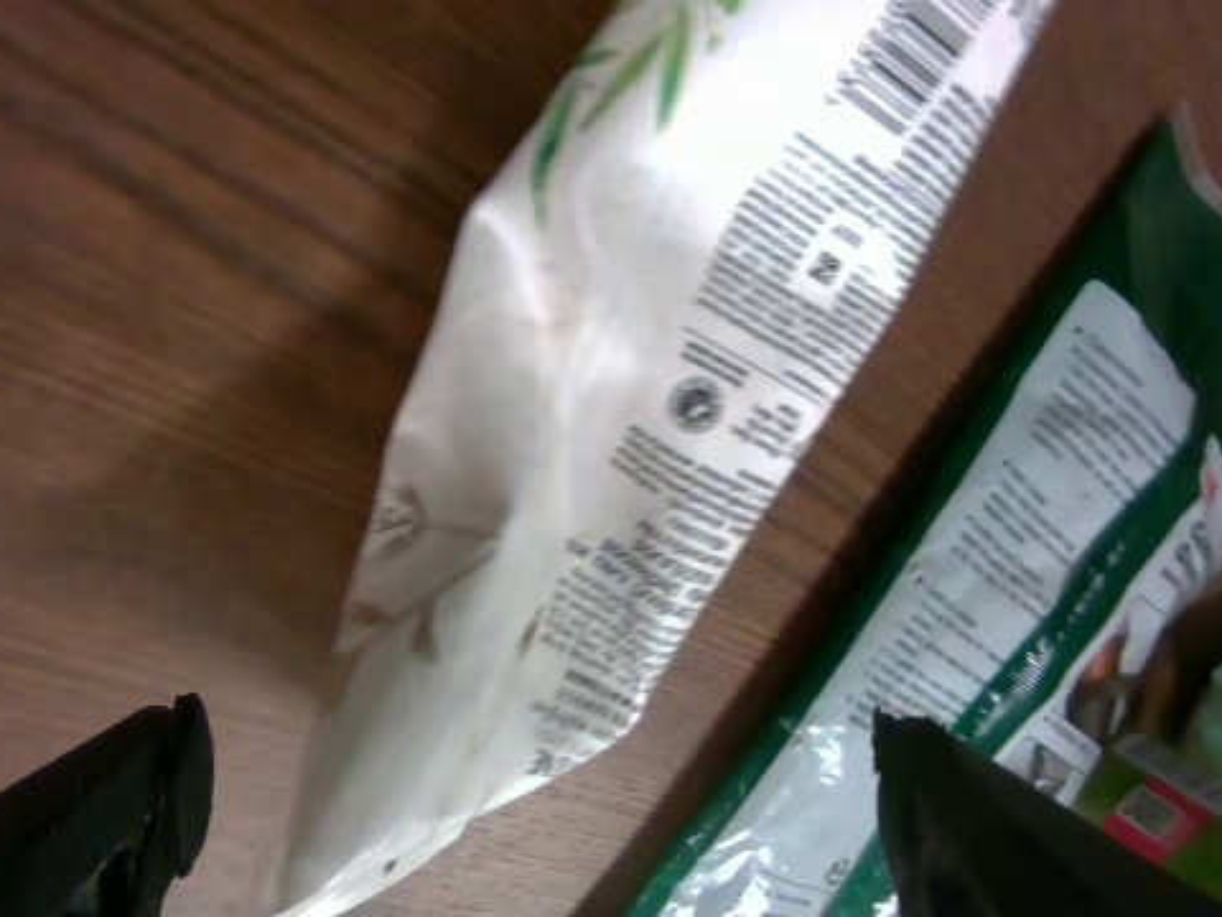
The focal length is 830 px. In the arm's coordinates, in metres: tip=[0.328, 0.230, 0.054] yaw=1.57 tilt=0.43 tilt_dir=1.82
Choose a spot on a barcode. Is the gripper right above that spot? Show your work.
Barcode: pixel (899, 72)
Spot straight below the gripper: (435, 622)
Gap right in the image ≈ 0.062 m
Gap up in the image ≈ 0.078 m
Image right, in the arm's axes = (cos(yaw), sin(yaw)) = (cos(1.57), sin(1.57)) = (0.001, 1.000)
Image up, in the arm's axes = (-sin(yaw), cos(yaw)) = (-1.000, 0.001)
Move = gap right × image right + gap up × image up = 0.062 × (0.001, 1.000) + 0.078 × (-1.000, 0.001) = (-0.078, 0.062) m
New position = tip + move = (0.328, 0.230) + (-0.078, 0.062) = (0.250, 0.292) m
Distance to move = √((-0.078)² + 0.062²) = 0.100 m
Lined up (within 0.02 m)? 0.100 ≥ 0.02, so no
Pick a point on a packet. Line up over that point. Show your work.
Packet: pixel (706, 215)
Spot straight below the gripper: (435, 622)
Gap right in the image ≈ 0.038 m
Gap up in the image ≈ 0.059 m
Image right, in the arm's axes = (cos(yaw), sin(yaw)) = (cos(1.57), sin(1.57)) = (0.001, 1.000)
Image up, in the arm's axes = (-sin(yaw), cos(yaw)) = (-1.000, 0.001)
Move = gap right × image right + gap up × image up = 0.038 × (0.001, 1.000) + 0.059 × (-1.000, 0.001) = (-0.059, 0.038) m
New position = tip + move = (0.328, 0.230) + (-0.059, 0.038) = (0.269, 0.268) m
Distance to move = √((-0.059)² + 0.038²) = 0.070 m
Lined up to begin with (within 0.02 m)? 0.070 ≥ 0.02, so no
